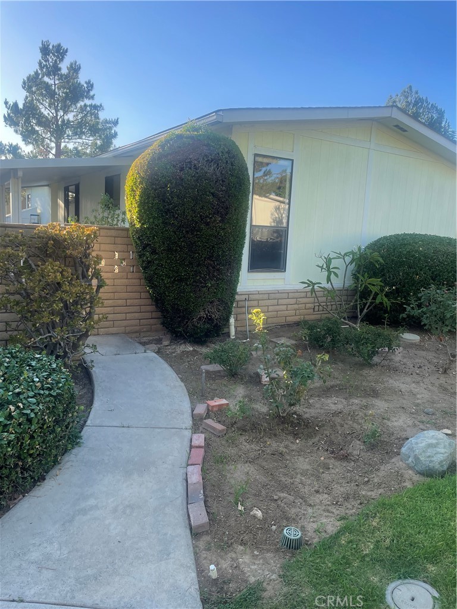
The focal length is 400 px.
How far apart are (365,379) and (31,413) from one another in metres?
4.01

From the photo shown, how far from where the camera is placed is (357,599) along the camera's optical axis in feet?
6.40

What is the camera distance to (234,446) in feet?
11.3

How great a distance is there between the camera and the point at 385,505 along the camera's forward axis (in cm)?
265

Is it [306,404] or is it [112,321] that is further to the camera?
[112,321]

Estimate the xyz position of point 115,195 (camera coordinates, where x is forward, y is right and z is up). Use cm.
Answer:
(1044, -298, 286)

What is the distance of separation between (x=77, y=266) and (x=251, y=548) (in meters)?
3.64

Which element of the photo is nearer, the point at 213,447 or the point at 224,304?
the point at 213,447

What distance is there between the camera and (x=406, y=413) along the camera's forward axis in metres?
4.25

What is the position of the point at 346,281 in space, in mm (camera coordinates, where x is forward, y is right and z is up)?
(8727, 2597, 517)

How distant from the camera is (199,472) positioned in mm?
2975

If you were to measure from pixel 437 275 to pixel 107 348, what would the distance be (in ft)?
20.5

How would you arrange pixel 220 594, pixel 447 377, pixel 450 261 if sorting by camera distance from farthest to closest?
pixel 450 261, pixel 447 377, pixel 220 594

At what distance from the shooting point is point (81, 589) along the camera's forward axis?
6.58 ft

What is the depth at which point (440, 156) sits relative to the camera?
938cm

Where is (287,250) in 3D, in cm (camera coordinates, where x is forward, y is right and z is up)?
(759, 112, 103)

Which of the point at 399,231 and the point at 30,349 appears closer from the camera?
the point at 30,349

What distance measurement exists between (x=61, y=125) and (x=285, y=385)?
86.6ft

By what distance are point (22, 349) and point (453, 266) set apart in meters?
7.58

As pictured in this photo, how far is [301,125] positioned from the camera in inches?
285

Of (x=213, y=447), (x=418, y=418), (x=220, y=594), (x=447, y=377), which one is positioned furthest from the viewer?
(x=447, y=377)

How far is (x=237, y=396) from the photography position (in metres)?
4.48

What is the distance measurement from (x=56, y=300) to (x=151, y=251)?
169 cm
